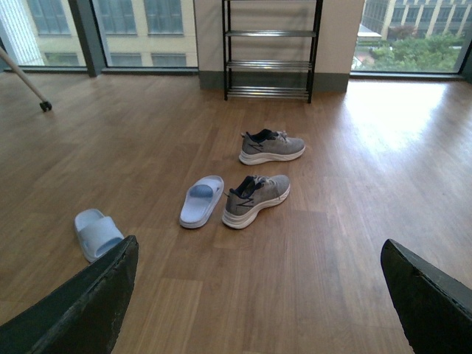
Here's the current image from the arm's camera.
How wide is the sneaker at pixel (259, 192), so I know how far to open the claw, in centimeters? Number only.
10.0

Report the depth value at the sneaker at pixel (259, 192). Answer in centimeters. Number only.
87.8

